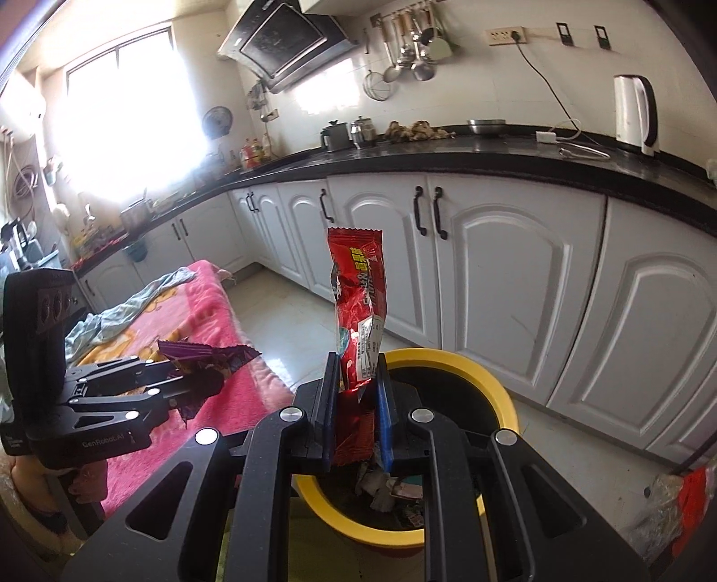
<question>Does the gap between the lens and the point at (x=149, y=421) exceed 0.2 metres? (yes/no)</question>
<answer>No.</answer>
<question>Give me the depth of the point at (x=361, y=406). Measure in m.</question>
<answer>Around 0.103 metres.</answer>
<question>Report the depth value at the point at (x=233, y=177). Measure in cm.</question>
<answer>Around 176.4 centimetres.</answer>
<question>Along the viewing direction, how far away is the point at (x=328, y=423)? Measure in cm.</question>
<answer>Around 7.9 centimetres.</answer>
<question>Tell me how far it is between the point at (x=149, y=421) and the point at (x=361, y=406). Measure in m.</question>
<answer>Around 0.112 metres.</answer>
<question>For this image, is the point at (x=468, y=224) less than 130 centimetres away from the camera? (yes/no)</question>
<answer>Yes.</answer>
